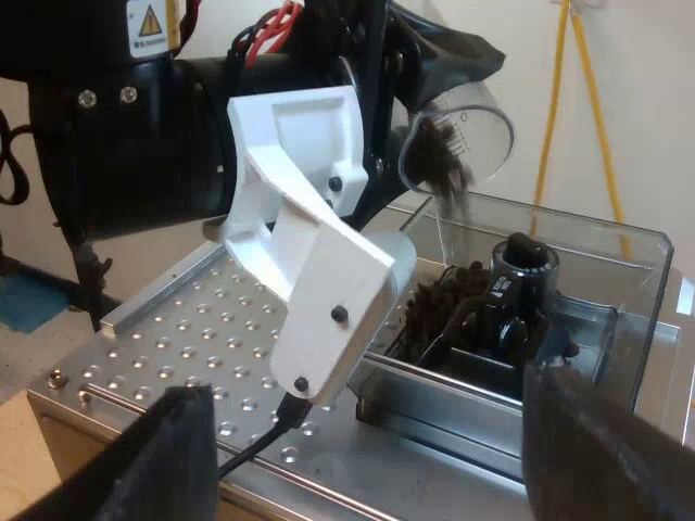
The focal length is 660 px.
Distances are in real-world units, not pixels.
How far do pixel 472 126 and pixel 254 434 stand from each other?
7.06 inches

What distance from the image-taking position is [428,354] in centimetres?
32.8

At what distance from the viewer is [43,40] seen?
195 millimetres

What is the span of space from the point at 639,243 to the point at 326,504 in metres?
0.215

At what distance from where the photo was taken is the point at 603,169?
41.36 inches

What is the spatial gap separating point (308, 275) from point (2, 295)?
2372 millimetres

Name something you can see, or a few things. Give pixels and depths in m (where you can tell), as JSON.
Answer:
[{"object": "perforated metal plate", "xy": [207, 326], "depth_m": 0.393}, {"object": "black knob", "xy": [525, 261], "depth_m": 0.350}, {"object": "measuring glass", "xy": [472, 136]}, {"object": "hopper", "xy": [608, 271], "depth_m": 0.375}]

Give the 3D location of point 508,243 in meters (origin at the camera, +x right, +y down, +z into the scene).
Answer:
(0.082, -0.016, 0.360)

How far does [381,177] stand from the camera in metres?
0.294

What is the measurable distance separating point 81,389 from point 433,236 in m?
0.216

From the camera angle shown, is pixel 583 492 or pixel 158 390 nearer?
pixel 583 492

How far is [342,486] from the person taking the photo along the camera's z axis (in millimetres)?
295

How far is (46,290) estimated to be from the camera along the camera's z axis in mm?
2307

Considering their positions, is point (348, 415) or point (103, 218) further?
point (348, 415)

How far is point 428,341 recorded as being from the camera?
0.352m

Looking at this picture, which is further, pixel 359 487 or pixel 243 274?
pixel 243 274

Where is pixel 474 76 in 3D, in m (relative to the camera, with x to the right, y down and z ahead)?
(0.051, -0.086, 0.290)

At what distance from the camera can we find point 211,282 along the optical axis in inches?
16.94
